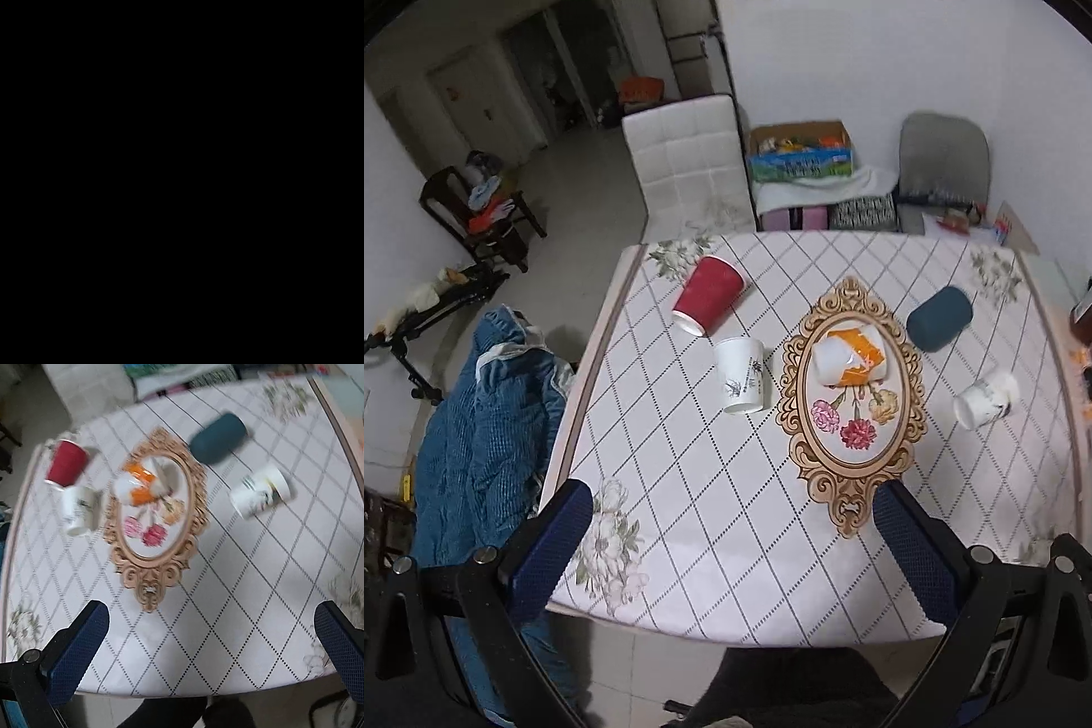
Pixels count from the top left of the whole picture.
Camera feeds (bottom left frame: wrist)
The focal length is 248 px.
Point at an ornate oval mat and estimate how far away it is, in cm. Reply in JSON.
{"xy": [157, 564], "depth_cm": 41.2}
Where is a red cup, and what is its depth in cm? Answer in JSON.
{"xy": [66, 462], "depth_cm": 47.7}
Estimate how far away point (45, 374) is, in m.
2.580
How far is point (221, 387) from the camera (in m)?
0.570
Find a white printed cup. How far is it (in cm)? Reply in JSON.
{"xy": [259, 494], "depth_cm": 37.4}
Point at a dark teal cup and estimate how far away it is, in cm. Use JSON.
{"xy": [218, 439], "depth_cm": 43.4}
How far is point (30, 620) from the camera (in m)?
0.403
